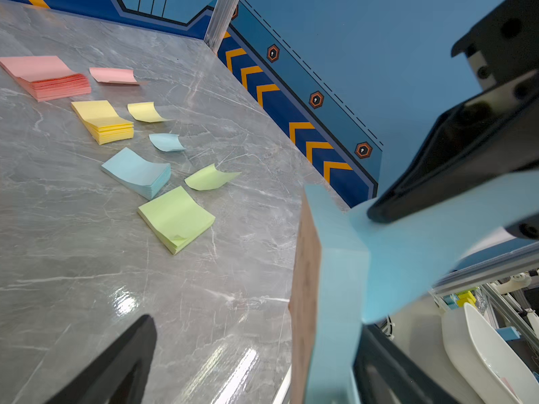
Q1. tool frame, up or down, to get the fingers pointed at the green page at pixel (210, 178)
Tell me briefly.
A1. It's down in the gripper's frame.

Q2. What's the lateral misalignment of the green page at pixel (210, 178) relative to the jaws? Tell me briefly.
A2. Looks like 7.8 centimeters to the left.

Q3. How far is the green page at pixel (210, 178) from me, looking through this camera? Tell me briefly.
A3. Estimated at 41.1 centimeters.

